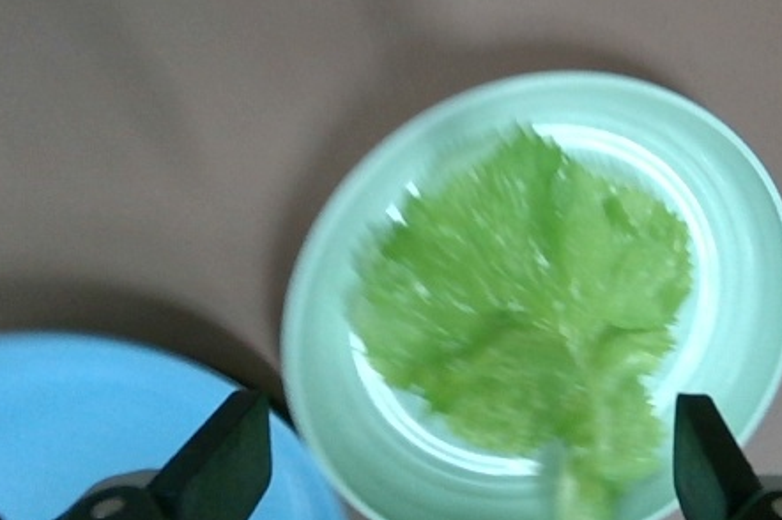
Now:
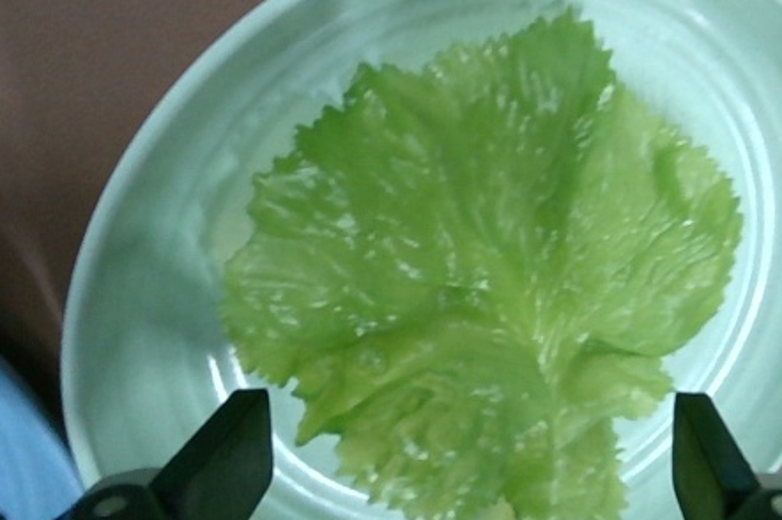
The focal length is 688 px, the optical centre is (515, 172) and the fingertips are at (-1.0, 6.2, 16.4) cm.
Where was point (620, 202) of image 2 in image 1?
[591, 236]
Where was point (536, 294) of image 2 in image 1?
[554, 305]
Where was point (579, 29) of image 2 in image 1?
[530, 140]
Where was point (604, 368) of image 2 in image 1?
[621, 343]
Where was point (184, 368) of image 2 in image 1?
[353, 389]
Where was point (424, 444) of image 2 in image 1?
[495, 409]
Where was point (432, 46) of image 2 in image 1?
[442, 177]
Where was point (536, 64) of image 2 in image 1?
[504, 170]
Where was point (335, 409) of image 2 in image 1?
[439, 397]
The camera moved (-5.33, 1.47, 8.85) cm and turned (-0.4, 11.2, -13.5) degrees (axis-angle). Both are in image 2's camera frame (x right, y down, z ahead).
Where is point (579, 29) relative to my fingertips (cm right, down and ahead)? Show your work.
Same point in image 1: (530, 140)
Lens distortion: small
Corrected for the turn = (530, 140) rotated by (0.4, -11.2, 13.5) degrees = (403, 123)
Parallax in x = 403 - 579 = -176 px
Pixels from centre = 403 - 515 = -112 px
Depth = (focal length * move right - pixels from centre * move ahead) / parallax = (688 * (-5.33) - (-112) * 8.85) / (-176) = (-3667.04 - (-991.2)) / (-176) = -2675.84 / (-176) = 15.2 cm
Right of the camera = (x - centre x) * depth / focal length = (579 - 515) * 15.2 / 688 = 1.4 cm
Down from the camera = (y - centre y) * depth / focal length = (29 - 172) * 15.2 / 688 = -3.2 cm
Offset = (right, down, depth) - fingertips = (1.4, -3.2, 15.2) - (-1.0, 6.2, 16.4) = (2.4, -9.4, -1.2) cm
Between the fingers? no
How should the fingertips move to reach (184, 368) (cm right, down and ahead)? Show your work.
Same point in image 1: (353, 389)
Lens distortion: small
Corrected for the turn = (353, 389) rotated by (0.4, -11.2, 13.5) degrees = (153, 337)
Parallax in x = 153 - 184 = -31 px
Pixels from centre = 153 - 515 = -362 px
Depth = (focal length * move right - pixels from centre * move ahead) / parallax = (688 * (-5.33) - (-362) * 8.85) / (-31) = (-3667.04 - (-3203.7)) / (-31) = -463.34 / (-31) = 14.9 cm
Right of the camera = (x - centre x) * depth / focal length = (184 - 515) * 14.9 / 688 = -7.2 cm
Down from the camera = (y - centre y) * depth / focal length = (368 - 172) * 14.9 / 688 = 4.2 cm
Offset = (right, down, depth) - fingertips = (-7.2, 4.2, 14.9) - (-1.0, 6.2, 16.4) = (-6.2, -2.0, -1.5) cm
Between the fingers? no
